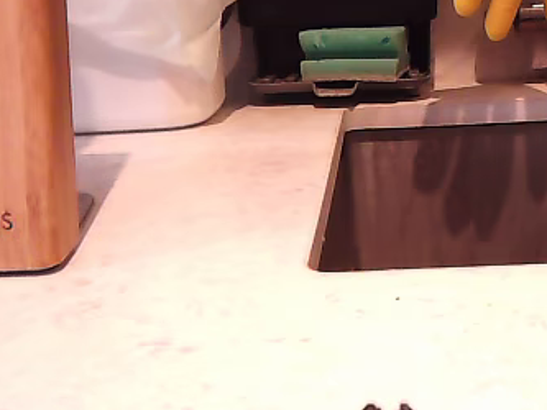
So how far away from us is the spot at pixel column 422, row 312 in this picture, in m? 0.239
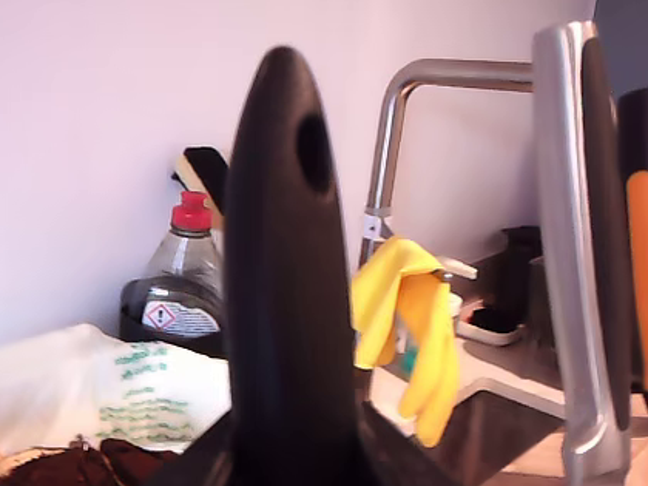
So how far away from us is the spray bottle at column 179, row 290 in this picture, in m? 0.534
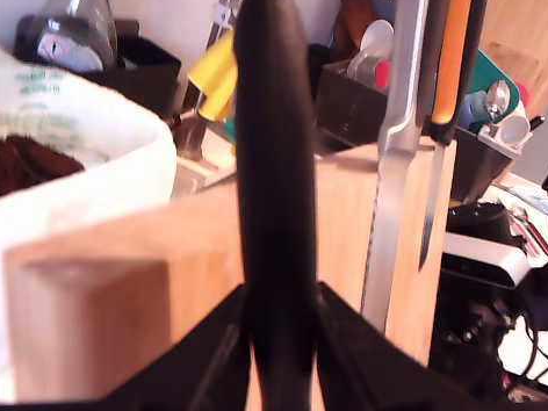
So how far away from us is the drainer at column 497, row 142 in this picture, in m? 0.855
